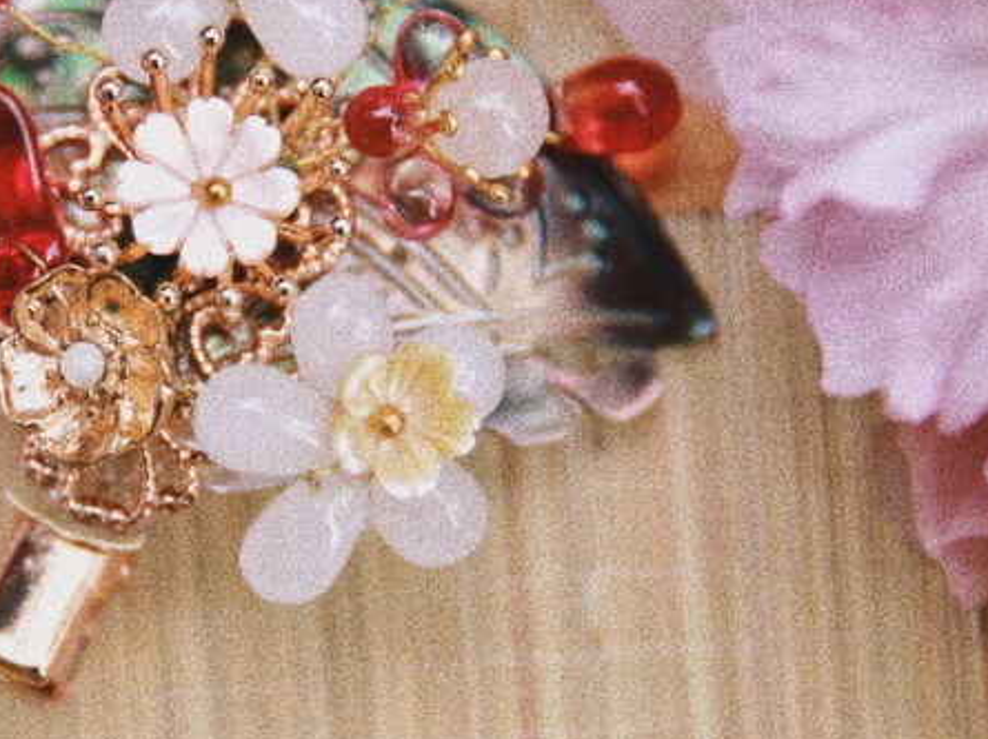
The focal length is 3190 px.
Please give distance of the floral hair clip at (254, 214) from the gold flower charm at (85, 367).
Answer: 1.4 cm
